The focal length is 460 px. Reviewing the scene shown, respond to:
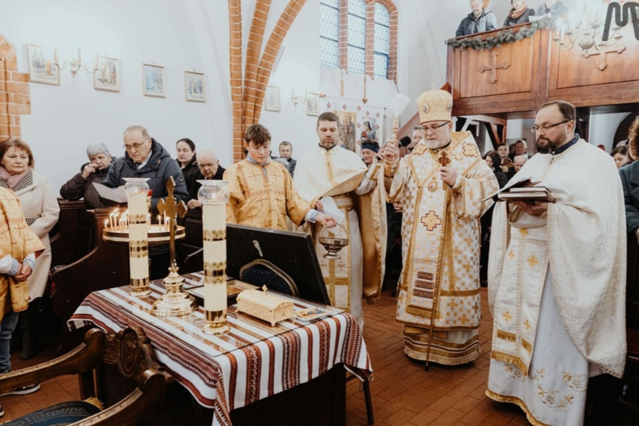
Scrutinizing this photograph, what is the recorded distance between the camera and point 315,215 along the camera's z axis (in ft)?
11.4

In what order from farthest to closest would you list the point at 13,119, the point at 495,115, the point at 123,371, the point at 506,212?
the point at 495,115, the point at 13,119, the point at 506,212, the point at 123,371

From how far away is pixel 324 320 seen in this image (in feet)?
6.46

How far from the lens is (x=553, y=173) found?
9.12 ft

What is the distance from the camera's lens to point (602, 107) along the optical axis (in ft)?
27.1

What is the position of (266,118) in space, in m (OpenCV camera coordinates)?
(-1.03, -1.84, 9.05)

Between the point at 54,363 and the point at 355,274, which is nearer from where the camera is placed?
the point at 54,363

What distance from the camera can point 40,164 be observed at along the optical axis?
19.4 feet

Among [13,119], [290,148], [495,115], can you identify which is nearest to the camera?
[13,119]

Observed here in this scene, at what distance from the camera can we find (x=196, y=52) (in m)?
7.50

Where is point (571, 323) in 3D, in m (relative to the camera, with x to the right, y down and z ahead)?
(1.42, 0.62, 2.61)

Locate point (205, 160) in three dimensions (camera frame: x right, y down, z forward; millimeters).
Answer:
(-1240, -567, 5062)

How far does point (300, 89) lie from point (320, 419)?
836cm

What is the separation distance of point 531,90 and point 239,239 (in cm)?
793

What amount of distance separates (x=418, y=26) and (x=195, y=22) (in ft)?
26.2

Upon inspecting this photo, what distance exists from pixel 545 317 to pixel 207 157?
11.9 ft

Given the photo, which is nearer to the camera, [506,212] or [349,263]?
[506,212]

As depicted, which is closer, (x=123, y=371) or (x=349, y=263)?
(x=123, y=371)

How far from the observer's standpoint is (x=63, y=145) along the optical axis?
609cm

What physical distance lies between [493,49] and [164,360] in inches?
357

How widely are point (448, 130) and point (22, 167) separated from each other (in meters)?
3.37

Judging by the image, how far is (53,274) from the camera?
360cm

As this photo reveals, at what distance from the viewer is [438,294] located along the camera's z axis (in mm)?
3590
